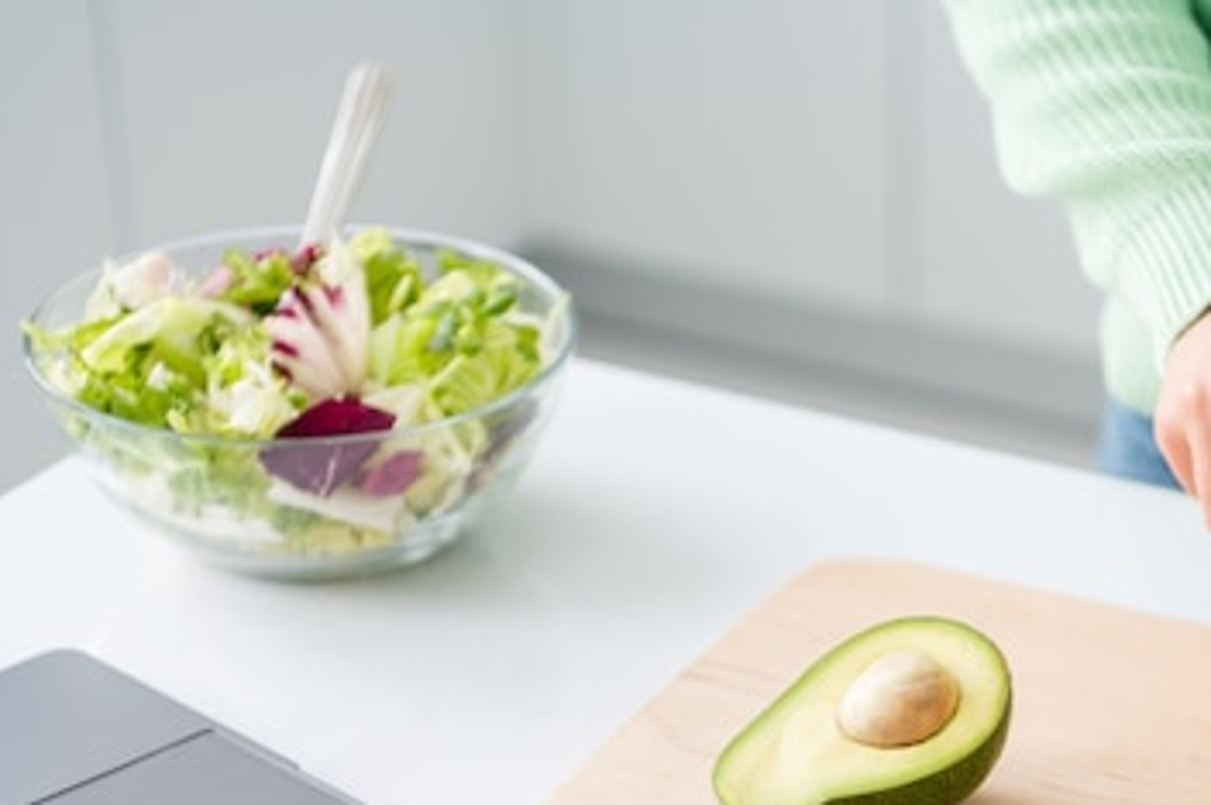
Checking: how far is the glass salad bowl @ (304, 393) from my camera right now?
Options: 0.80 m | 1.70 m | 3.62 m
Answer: 1.70 m
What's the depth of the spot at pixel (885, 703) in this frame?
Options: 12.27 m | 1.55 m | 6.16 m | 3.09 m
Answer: 1.55 m
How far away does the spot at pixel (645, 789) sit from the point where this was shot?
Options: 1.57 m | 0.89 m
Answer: 1.57 m
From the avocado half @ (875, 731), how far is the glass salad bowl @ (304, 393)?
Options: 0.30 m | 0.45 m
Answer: 0.30 m
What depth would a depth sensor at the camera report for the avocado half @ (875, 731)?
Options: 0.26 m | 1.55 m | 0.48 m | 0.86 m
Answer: 1.55 m
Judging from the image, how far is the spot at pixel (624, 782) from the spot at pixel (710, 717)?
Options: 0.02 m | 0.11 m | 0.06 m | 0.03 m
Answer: 0.06 m
